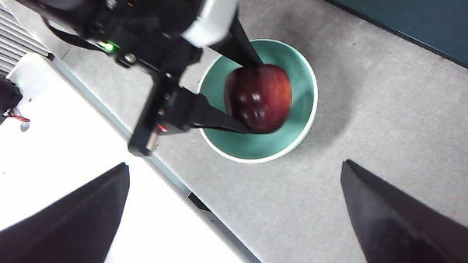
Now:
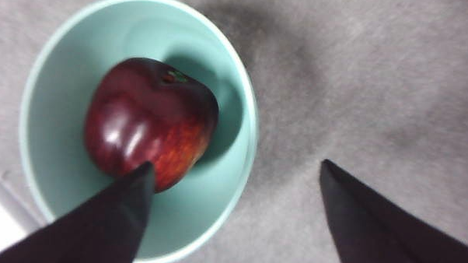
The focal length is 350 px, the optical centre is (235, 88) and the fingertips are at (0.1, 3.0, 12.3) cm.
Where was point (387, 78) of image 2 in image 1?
[384, 88]
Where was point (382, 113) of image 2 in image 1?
[382, 106]
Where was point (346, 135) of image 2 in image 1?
[362, 119]
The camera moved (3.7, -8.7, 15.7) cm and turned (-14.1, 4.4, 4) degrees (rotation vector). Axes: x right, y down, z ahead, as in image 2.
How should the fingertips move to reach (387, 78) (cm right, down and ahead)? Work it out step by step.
In image 1: (384, 88)
Lens distortion: small
With the camera's turn undone = (384, 88) rotated by (14.1, -4.4, -4) degrees = (354, -8)
Parallax in y = -8 - 78 = -86 px
Pixels from centre = -8 - 88 = -96 px
Depth = (focal length * move down - pixels from centre * move ahead) / parallax = (350 * (-8.7) - (-96) * 15.7) / (-86) = (-3045 - (-1507.2)) / (-86) = -1537.8 / (-86) = 17.9 cm
Right of the camera = (x - centre x) * depth / focal length = (387 - 235) * 17.9 / 350 = 7.8 cm
Down from the camera = (y - centre y) * depth / focal length = (78 - 88) * 17.9 / 350 = -0.5 cm
Offset = (right, down, depth) - fingertips = (7.8, -0.5, 17.9) - (0.1, 3.0, 12.3) = (7.7, -3.5, 5.6) cm
Between the fingers? no
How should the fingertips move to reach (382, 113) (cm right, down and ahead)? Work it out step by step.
In image 1: (382, 106)
Lens distortion: small
With the camera's turn undone = (382, 106) rotated by (14.1, -4.4, -4) degrees = (352, 10)
Parallax in y = 10 - 113 = -103 px
Pixels from centre = 10 - 88 = -78 px
Depth = (focal length * move down - pixels from centre * move ahead) / parallax = (350 * (-8.7) - (-78) * 15.7) / (-103) = (-3045 - (-1224.6)) / (-103) = -1820.4 / (-103) = 17.7 cm
Right of the camera = (x - centre x) * depth / focal length = (382 - 235) * 17.7 / 350 = 7.4 cm
Down from the camera = (y - centre y) * depth / focal length = (113 - 88) * 17.7 / 350 = 1.3 cm
Offset = (right, down, depth) - fingertips = (7.4, 1.3, 17.7) - (0.1, 3.0, 12.3) = (7.3, -1.7, 5.4) cm
Between the fingers? no
